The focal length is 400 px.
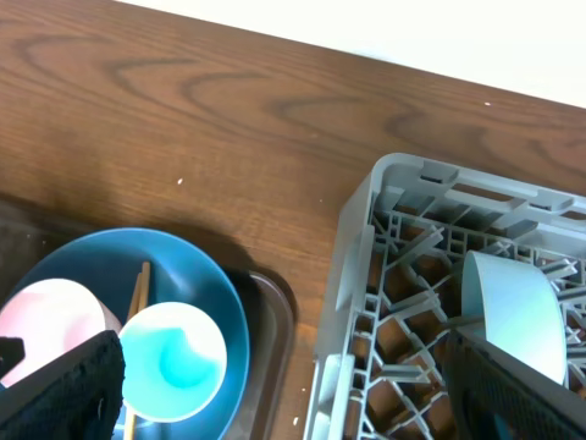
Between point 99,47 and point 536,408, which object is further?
point 99,47

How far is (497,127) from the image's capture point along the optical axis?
47.3cm

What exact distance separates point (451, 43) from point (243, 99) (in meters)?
0.24

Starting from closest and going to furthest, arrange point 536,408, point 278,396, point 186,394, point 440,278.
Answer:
point 536,408 < point 186,394 < point 278,396 < point 440,278

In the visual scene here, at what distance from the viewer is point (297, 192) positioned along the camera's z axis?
417mm

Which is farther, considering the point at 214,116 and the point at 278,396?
the point at 214,116

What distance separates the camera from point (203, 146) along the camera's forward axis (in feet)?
1.40

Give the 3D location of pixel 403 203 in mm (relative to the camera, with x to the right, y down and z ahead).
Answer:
(105, -16, 383)

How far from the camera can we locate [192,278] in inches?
13.98

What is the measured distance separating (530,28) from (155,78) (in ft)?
1.33

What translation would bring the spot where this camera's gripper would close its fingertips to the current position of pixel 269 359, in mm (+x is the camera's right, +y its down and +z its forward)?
(-17, 90, 257)

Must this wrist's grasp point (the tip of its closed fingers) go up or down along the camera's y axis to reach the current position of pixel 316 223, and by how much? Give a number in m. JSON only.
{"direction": "up", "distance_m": 0.031}

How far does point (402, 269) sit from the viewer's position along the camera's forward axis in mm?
385

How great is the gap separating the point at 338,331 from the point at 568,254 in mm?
261

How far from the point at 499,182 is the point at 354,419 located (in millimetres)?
230

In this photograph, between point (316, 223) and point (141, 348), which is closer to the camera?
point (141, 348)

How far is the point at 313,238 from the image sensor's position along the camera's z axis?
15.80 inches

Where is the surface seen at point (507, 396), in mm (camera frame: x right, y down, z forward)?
(38, 31, 72)

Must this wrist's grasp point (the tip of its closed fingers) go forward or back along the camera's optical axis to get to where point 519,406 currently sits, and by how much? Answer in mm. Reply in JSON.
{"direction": "back", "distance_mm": 26}

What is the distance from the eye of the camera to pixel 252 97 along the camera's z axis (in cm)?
45.4

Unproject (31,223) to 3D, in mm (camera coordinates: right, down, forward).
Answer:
(-255, 3, 372)

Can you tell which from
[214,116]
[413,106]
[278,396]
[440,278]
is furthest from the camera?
[413,106]

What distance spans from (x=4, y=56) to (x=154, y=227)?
285mm

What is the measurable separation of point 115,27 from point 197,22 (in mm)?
99

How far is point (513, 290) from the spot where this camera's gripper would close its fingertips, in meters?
0.23

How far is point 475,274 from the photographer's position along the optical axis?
0.935ft

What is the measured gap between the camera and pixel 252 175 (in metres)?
0.42
